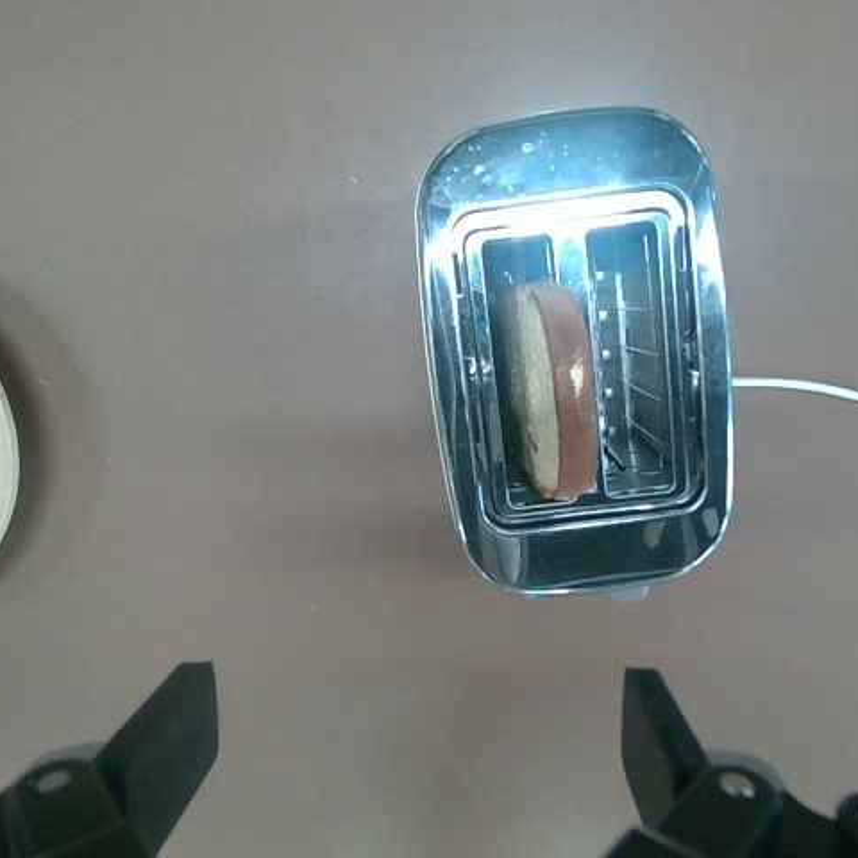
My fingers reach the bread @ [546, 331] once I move 4 cm right, 9 cm up and 15 cm forward.
